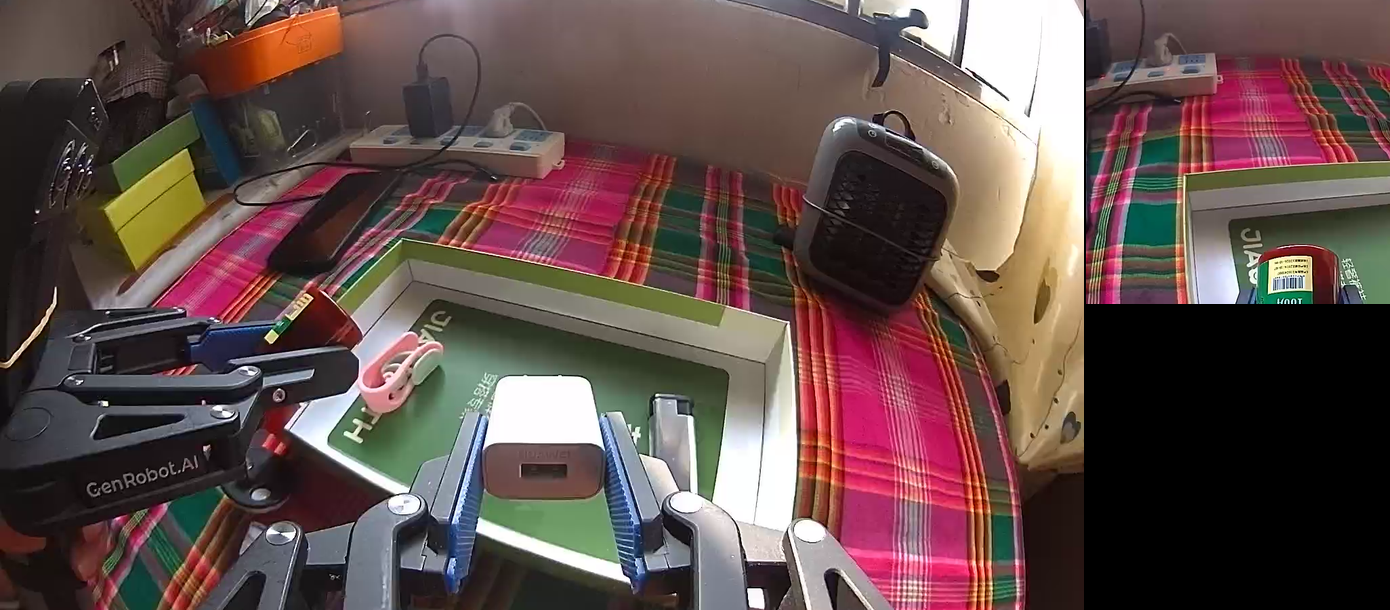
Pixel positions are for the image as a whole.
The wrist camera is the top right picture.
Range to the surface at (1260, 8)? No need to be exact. About 42 cm.
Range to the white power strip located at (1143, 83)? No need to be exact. About 35 cm.
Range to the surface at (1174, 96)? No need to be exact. About 36 cm.
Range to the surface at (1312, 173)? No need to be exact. About 22 cm.
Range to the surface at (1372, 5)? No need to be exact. About 42 cm.
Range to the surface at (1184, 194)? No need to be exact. About 19 cm.
